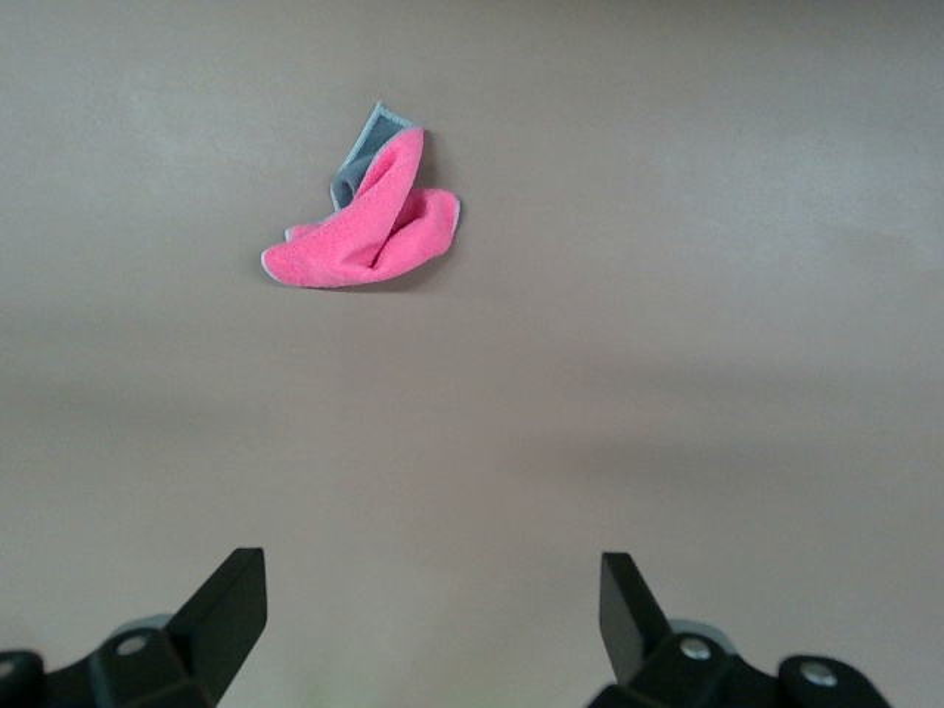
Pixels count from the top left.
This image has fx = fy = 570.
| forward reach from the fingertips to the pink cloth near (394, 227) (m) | 0.373 |
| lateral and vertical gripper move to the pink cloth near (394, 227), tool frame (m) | 0.059 left, 0.134 up |
